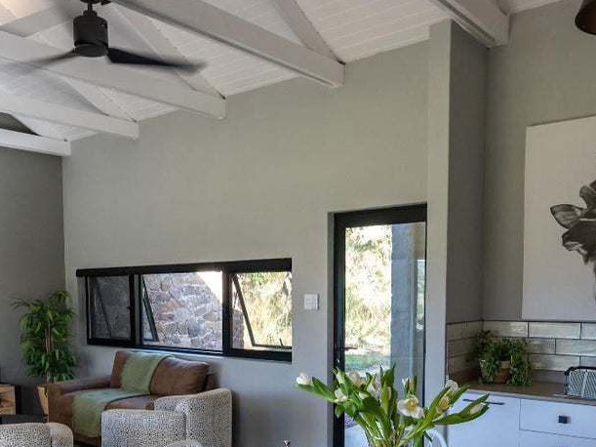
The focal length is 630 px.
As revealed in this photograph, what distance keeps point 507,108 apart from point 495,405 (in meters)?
1.98

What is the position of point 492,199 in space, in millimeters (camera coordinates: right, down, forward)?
(1330, -131, 4343)

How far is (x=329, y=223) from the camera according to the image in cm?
508

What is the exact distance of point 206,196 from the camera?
6.13 m

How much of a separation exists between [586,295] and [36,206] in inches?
240

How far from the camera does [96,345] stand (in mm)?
7166

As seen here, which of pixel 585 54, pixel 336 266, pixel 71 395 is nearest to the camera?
pixel 585 54

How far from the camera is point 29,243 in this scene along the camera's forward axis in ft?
24.2

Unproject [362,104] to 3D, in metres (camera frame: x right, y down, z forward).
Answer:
(0.50, -0.85, 5.00)

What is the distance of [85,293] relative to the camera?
7.40 meters

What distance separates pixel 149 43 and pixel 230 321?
245 centimetres

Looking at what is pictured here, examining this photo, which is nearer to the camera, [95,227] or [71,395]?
[71,395]

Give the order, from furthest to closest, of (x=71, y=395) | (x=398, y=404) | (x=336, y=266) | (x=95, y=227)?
1. (x=95, y=227)
2. (x=71, y=395)
3. (x=336, y=266)
4. (x=398, y=404)

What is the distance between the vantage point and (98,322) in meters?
7.21

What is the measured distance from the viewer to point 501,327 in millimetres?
4172

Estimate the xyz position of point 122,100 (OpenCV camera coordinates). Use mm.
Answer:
(-1760, -1170, 6739)

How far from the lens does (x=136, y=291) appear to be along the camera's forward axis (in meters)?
6.74

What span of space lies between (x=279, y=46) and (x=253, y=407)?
298cm

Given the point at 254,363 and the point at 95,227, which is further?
the point at 95,227

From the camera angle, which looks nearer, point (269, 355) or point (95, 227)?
point (269, 355)

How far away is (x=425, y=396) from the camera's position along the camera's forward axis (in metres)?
4.03

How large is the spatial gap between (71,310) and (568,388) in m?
5.78

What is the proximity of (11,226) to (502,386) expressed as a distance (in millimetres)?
5779
